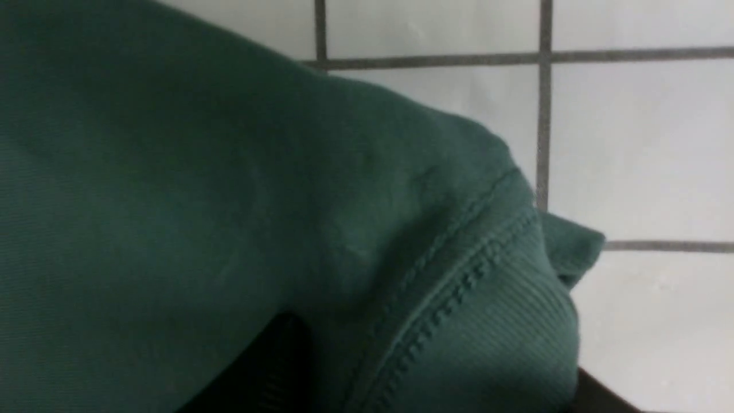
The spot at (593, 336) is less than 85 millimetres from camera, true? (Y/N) N
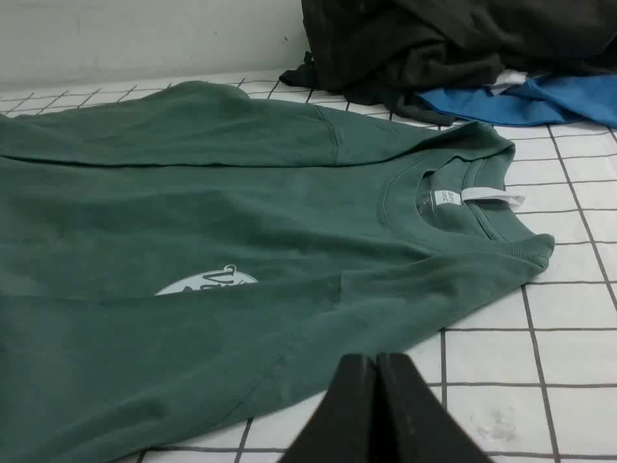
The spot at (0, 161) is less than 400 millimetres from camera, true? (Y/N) N
